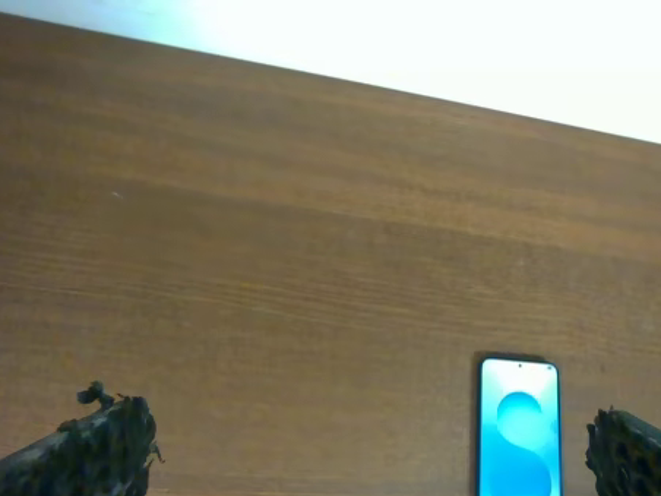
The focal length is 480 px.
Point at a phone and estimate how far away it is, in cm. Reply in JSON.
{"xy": [518, 470], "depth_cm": 40.8}
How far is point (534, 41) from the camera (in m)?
0.424
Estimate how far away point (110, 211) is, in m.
0.413
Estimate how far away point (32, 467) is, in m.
0.065
